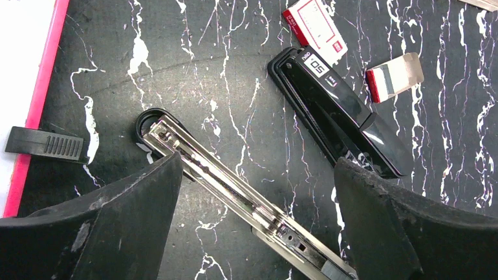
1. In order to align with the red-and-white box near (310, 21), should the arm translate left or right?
Right
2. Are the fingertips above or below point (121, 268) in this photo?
Above
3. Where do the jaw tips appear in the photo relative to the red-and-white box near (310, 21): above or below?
Below
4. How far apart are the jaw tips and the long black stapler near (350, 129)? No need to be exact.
~12 centimeters
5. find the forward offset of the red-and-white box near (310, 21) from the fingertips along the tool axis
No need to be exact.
~17 centimeters
